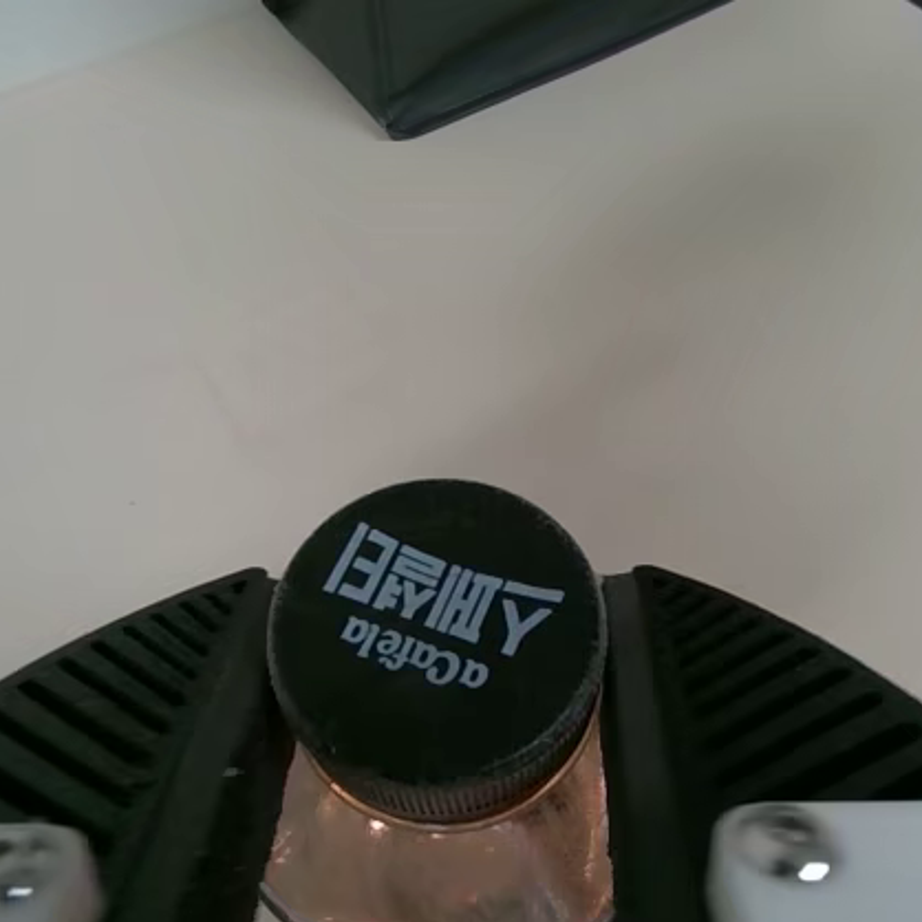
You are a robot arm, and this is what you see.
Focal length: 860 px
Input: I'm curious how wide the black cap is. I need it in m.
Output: 0.039 m.
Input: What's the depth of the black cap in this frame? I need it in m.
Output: 0.102 m.
